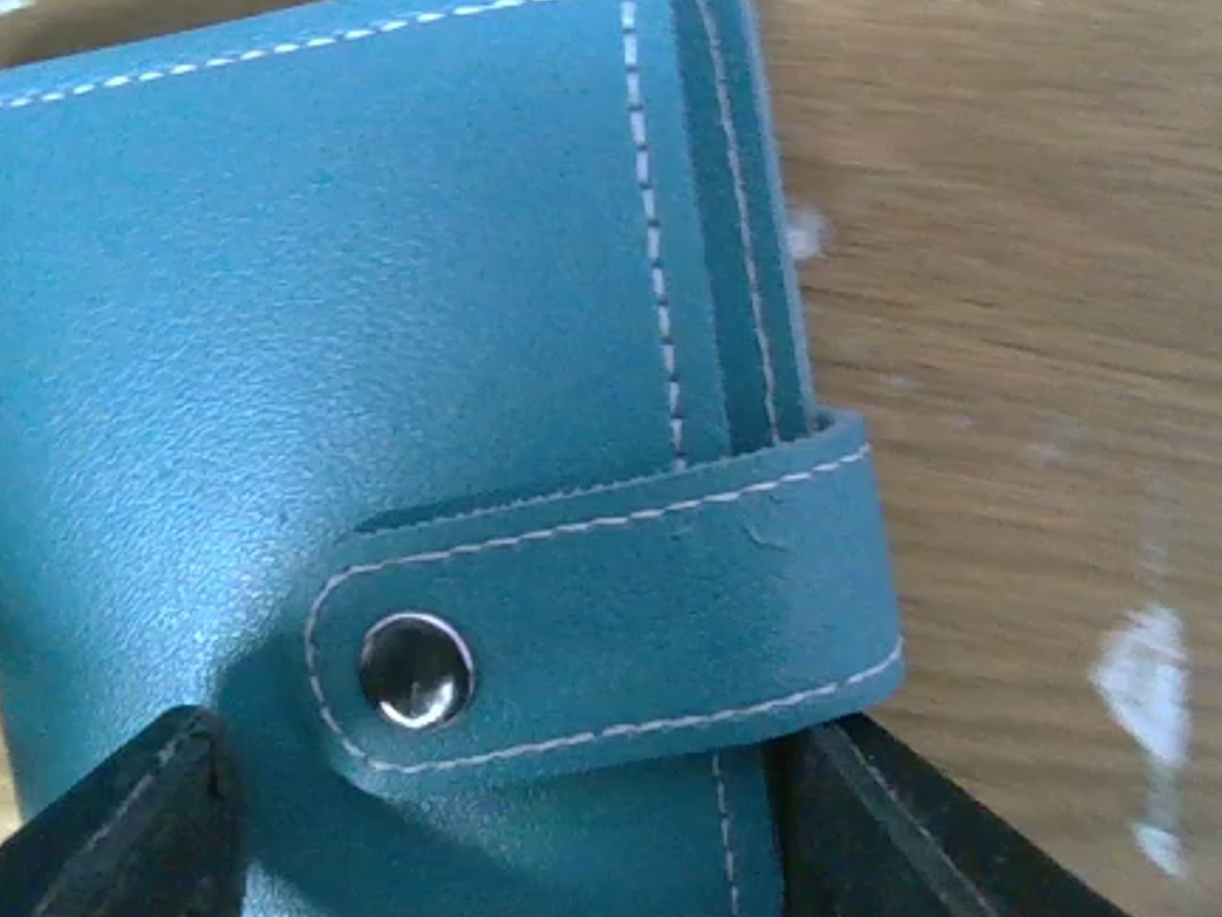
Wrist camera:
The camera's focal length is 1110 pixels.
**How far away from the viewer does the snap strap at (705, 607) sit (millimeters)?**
It's 82 mm away.

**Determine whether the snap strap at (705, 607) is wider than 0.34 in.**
yes

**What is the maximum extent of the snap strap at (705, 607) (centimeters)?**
I'd put the snap strap at (705, 607) at 4.6 cm.

